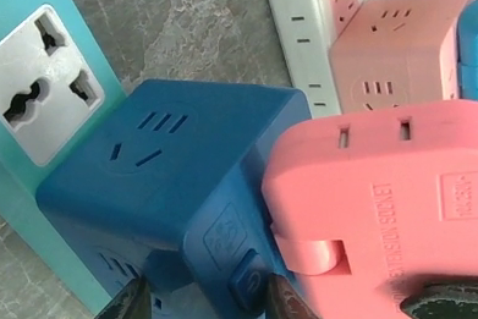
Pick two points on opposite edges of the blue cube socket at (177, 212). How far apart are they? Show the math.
Physical size ≈ 6.5 cm
Opposite edges: (38, 192), (268, 226)
Size in the image = √((268 - 38)² + (226 - 192)²) = 232 px
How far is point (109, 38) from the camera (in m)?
0.203
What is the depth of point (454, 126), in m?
0.106
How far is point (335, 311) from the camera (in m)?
0.149
